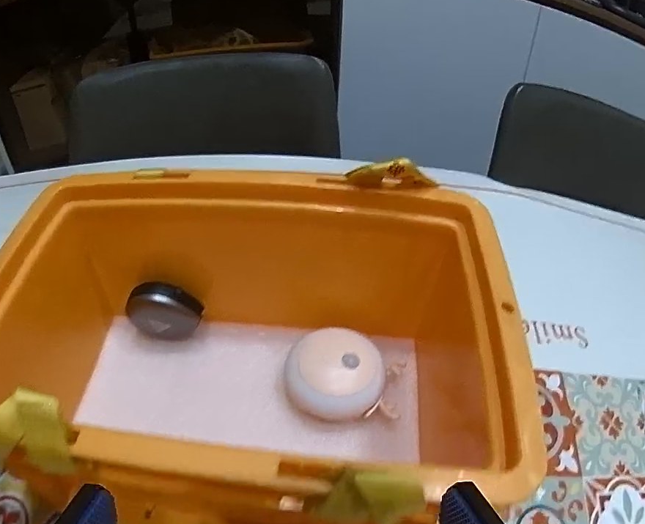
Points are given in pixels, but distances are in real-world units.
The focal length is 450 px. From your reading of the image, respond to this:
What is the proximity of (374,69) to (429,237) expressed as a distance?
2.239ft

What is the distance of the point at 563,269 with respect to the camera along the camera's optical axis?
1.537ft

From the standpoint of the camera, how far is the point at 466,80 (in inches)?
34.33

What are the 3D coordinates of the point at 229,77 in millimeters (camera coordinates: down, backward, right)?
(-258, -576, -118)

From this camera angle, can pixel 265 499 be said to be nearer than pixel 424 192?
Yes

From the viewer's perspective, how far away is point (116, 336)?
349 millimetres

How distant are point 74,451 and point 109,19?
1.594 metres

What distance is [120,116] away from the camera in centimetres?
57.6

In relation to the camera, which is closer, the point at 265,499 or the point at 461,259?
the point at 265,499

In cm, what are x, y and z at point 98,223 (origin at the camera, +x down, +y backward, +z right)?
(-3.3, -29.4, -15.6)

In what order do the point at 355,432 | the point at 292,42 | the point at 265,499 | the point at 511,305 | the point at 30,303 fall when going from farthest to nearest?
1. the point at 292,42
2. the point at 355,432
3. the point at 30,303
4. the point at 511,305
5. the point at 265,499

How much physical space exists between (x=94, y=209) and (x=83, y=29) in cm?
122.9

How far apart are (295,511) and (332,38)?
873 millimetres

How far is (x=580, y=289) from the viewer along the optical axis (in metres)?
0.447

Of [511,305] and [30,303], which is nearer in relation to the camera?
[511,305]

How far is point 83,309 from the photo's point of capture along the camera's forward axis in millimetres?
307

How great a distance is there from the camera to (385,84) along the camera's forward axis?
878 millimetres

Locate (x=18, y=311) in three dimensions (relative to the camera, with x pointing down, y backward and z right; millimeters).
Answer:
(20, -227, -181)

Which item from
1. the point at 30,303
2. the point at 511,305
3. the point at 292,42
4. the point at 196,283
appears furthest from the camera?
the point at 292,42

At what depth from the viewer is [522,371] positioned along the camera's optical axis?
0.185m

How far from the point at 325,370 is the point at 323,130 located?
1.315 feet

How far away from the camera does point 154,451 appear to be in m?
0.148

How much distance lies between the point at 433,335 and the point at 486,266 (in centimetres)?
8.7
